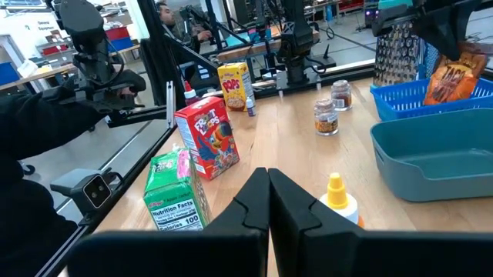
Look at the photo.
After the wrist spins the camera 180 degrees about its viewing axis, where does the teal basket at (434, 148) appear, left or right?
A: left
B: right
A: left
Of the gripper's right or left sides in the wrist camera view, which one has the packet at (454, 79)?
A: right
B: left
A: right
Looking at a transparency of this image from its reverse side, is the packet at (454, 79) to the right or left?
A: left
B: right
A: left
